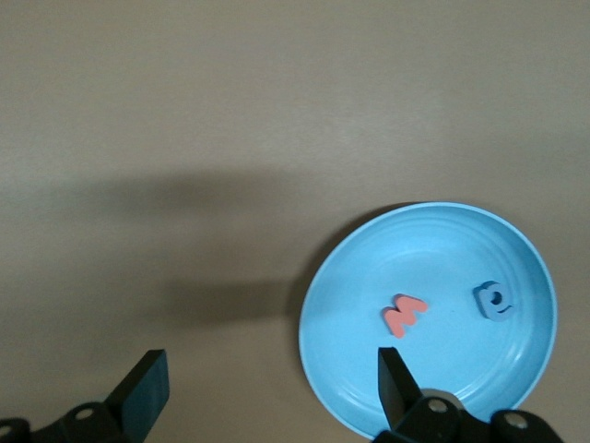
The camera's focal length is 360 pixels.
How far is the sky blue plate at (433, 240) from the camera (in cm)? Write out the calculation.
Actual size ≈ 19.5 cm
Edge pixels: (298, 335), (556, 296)
Size in the image = √((556 - 298)² + (335 - 296)²) = 261 px
Depth = focal length × actual size / size in the image = 360 × 19.5 / 261 = 26.9 cm
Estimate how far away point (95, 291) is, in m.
0.275
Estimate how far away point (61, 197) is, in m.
0.264
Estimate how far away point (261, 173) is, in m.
0.269
